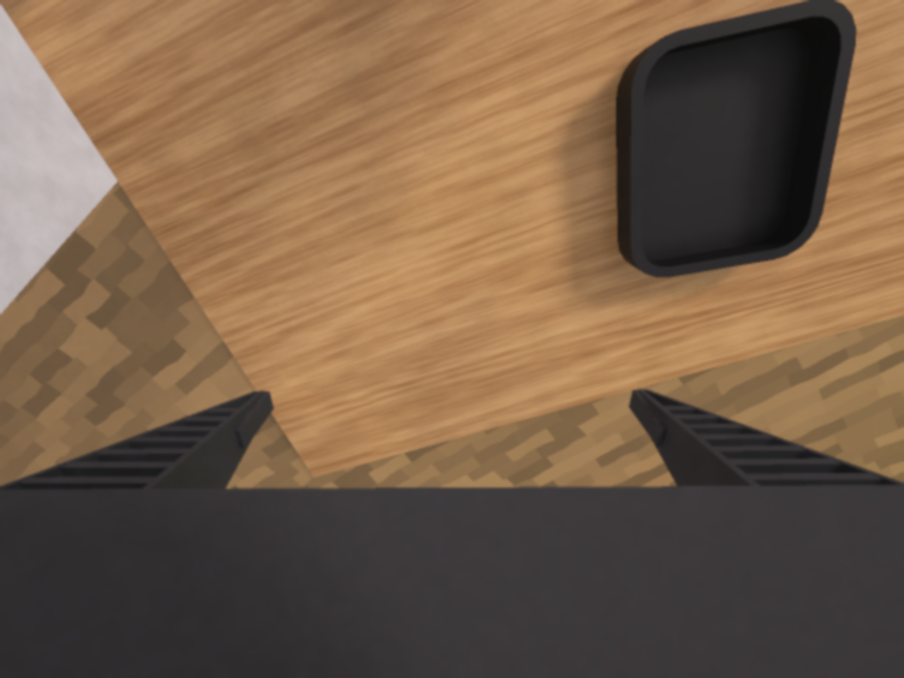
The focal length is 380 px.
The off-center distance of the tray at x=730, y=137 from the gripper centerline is 124 mm right.
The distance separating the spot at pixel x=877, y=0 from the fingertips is 229 mm.
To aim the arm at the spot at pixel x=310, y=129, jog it 64 mm left and 76 mm up.
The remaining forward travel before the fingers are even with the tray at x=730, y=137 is 97 mm.
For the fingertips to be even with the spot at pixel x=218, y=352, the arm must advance 108 mm.
